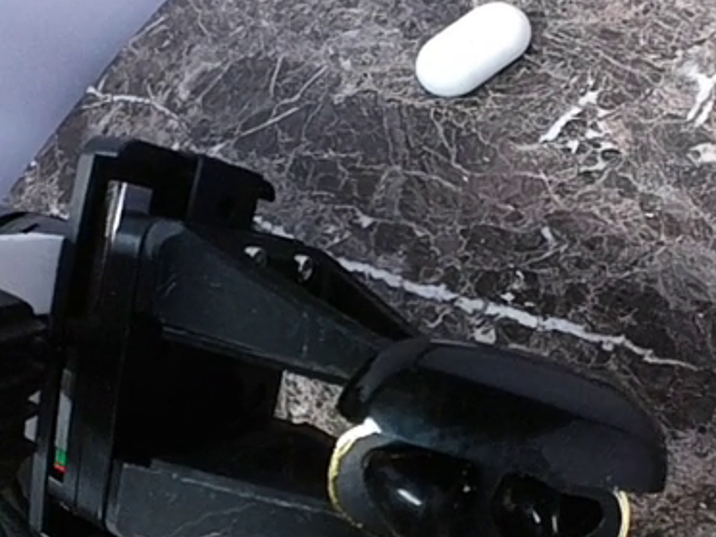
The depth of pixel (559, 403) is 90 millimeters.
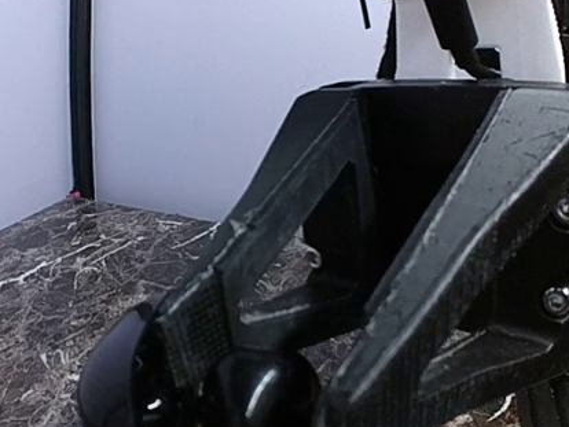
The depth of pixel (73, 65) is 766 millimeters.
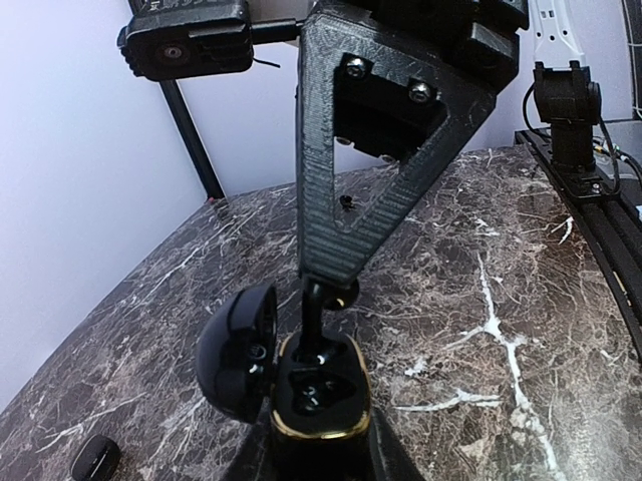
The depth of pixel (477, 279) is 290 millimeters.
